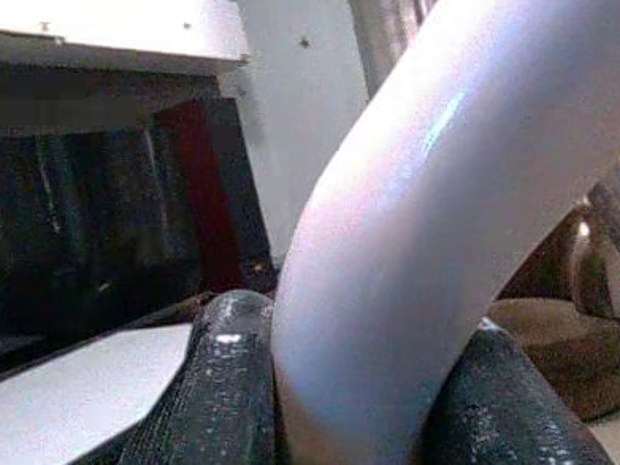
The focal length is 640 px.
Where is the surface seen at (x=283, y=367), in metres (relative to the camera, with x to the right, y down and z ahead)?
(-0.003, 0.015, 0.070)

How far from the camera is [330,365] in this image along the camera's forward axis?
0.066 metres

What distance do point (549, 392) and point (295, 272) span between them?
29 millimetres

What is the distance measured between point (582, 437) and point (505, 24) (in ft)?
0.130

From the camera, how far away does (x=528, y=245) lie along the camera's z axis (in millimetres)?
69

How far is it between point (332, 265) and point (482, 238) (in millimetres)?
15

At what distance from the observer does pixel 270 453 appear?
59 millimetres

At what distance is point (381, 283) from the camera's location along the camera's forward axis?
0.210 ft

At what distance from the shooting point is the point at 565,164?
0.065 meters

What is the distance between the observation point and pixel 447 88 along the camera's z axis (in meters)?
0.063

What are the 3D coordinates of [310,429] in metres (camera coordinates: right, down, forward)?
(0.000, 0.021, 0.069)

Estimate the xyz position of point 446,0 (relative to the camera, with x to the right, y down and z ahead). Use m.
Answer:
(0.014, -0.024, 0.067)

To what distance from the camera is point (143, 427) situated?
0.063 m

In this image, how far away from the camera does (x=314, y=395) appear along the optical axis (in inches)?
2.66

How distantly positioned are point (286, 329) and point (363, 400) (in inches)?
0.45

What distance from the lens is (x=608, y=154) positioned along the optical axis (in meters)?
0.068
